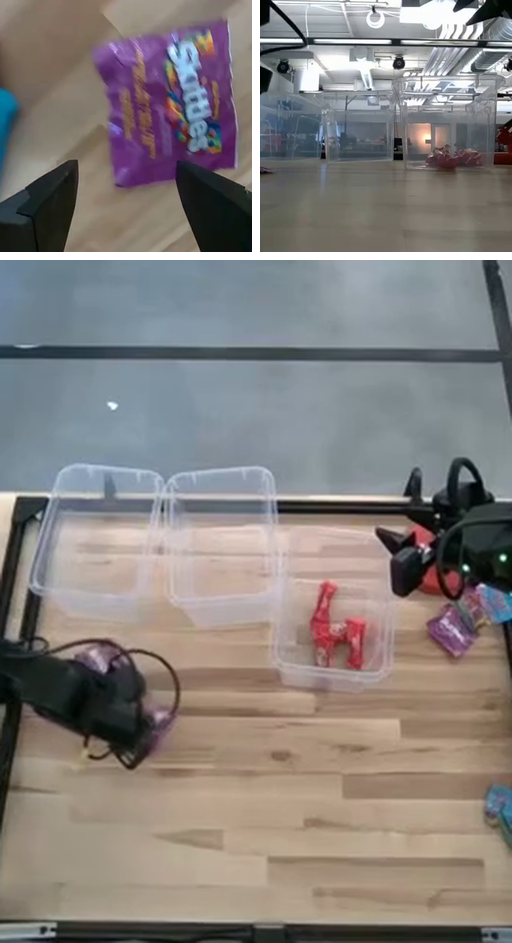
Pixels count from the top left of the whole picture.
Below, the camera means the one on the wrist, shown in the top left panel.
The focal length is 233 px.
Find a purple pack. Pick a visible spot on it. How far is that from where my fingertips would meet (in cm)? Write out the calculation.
Where the fingertips would meet: pixel (130, 171), depth ≈ 11.0 cm
Purple pack: pixel (173, 139), depth ≈ 13.8 cm
Ahead = object depth - fingertip depth = 13.8 - 11.0 = 2.8 cm
Right of the fingertips ≈ 2.7 cm
Down from the fingertips ≈ -1.4 cm
Distance = √(ahead² + right² + down²) = √(2.8² + 2.7² + (-1.4)²) = 4.1 cm
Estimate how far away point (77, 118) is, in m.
0.138
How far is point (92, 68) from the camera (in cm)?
13.2
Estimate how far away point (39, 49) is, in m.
0.130
